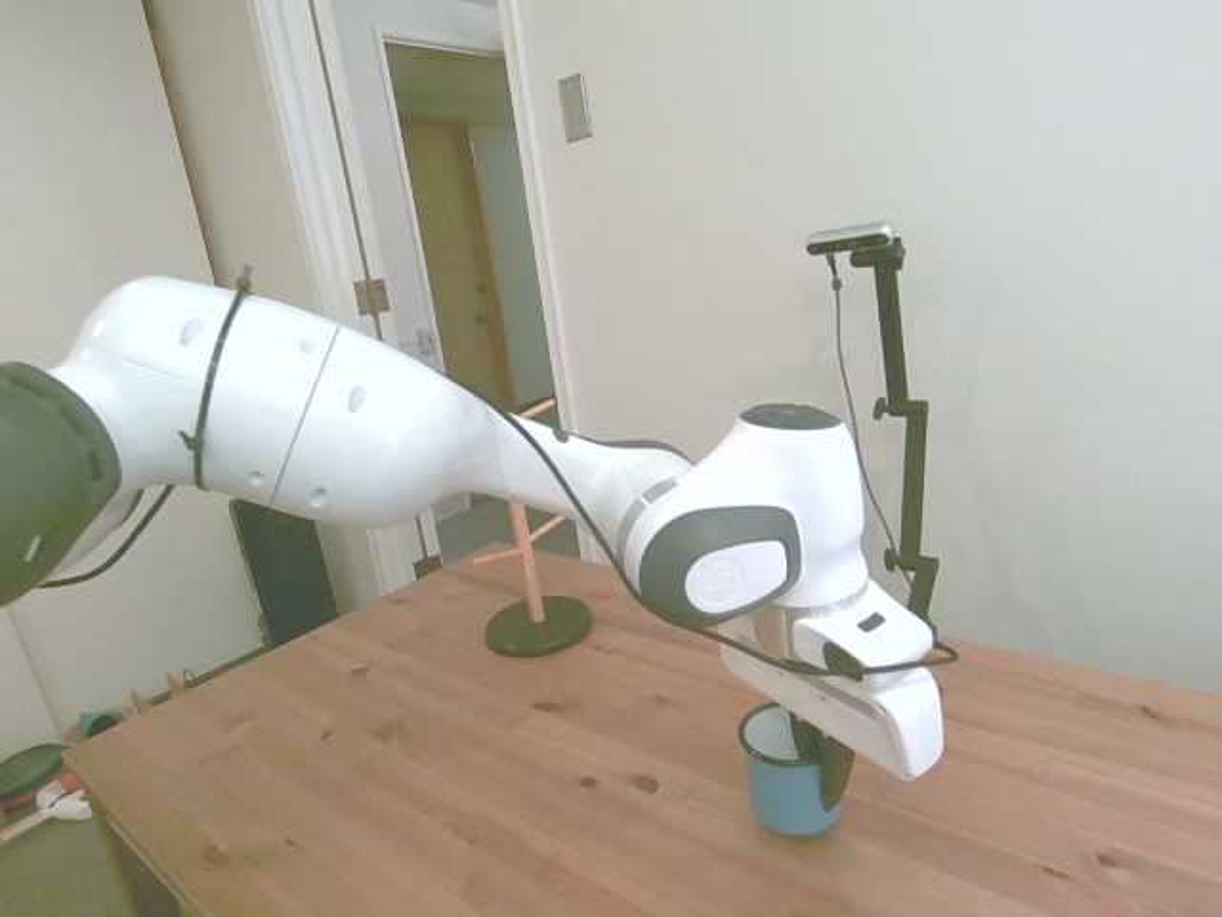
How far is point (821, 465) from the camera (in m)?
0.49
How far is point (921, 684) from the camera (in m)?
0.50
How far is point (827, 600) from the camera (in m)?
0.52
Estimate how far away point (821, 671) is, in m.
0.55
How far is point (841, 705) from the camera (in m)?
0.55
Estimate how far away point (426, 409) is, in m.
0.41
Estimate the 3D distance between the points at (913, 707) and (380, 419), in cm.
38.1
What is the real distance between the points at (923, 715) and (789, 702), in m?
0.12
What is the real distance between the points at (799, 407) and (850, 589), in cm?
12.9
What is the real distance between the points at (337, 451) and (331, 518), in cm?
4.8
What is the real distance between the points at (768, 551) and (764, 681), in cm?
19.3
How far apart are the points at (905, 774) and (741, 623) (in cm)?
16.3
